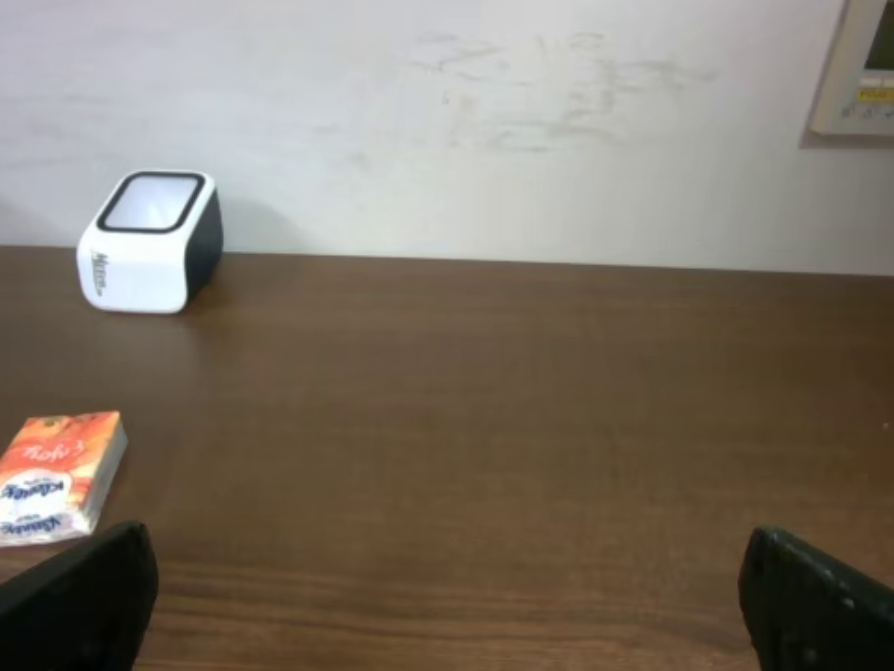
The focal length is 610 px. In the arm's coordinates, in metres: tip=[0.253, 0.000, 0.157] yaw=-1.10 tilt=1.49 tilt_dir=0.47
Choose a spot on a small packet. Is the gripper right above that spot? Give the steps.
Small packet: pixel (43, 492)
Going straight down, the gripper lands: below the picture
Gap right in the picture ≈ -0.191 m
Gap up in the picture ≈ 0.148 m
Picture right, in the arm's axes = (cos(yaw), sin(yaw)) = (cos(-1.10), sin(-1.10)) = (0.454, -0.891)
Picture up, in the arm's axes = (-sin(yaw), cos(yaw)) = (0.891, 0.454)
Move = gap right × picture right + gap up × picture up = -0.191 × (0.454, -0.891) + 0.148 × (0.891, 0.454) = (0.045, 0.237) m
Goal = tip + move = (0.253, 0.000) + (0.045, 0.237) = (0.298, 0.237) m
Distance to move = √(0.045² + 0.237²) = 0.241 m
Lined up (within 0.02 m)? 0.241 ≥ 0.02, so no
